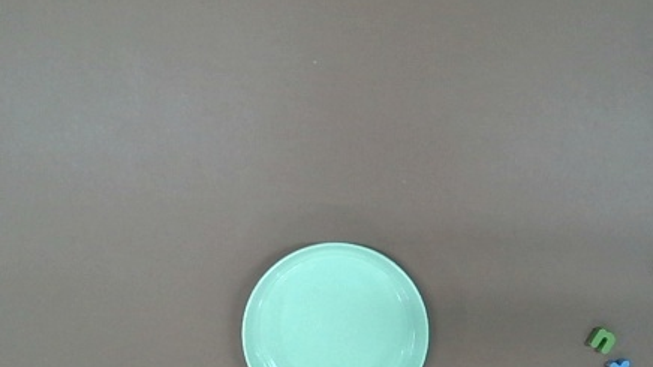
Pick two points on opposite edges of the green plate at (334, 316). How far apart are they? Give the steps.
Real span ≈ 19.9 cm
Edge pixels: (243, 334), (427, 334)
Span in the image = 427 - 243 = 184 px
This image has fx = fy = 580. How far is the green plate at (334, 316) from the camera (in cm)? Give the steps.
Distance = focal length × real span / span in the image = 580 × 19.9 / 184 = 62.7 cm
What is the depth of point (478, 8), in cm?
61.9
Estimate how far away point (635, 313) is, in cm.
65.3
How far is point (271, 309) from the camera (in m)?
0.638
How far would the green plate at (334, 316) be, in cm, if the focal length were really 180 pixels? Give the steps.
Distance = focal length × real span / span in the image = 180 × 19.9 / 184 = 19.5 cm
